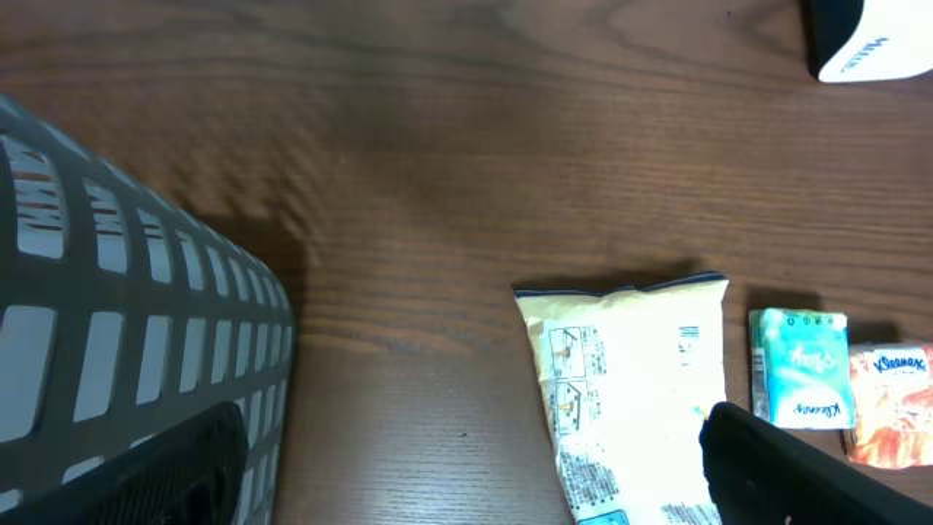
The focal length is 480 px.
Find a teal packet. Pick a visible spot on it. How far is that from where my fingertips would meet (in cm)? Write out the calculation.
Where the fingertips would meet: pixel (465, 431), depth ≈ 9.5 cm
Teal packet: pixel (802, 387), depth ≈ 29.1 cm
Forward = object depth - fingertip depth = 29.1 - 9.5 = 19.6 cm
Right of the fingertips ≈ 20.7 cm
Down from the fingertips ≈ 4.3 cm
Distance = sqrt(forward^2 + right^2 + down^2) = sqrt(19.6^2 + 20.7^2 + 4.3^2) = 28.8 cm
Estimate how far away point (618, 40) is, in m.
0.356
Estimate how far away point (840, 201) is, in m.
0.340
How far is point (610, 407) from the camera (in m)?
0.279
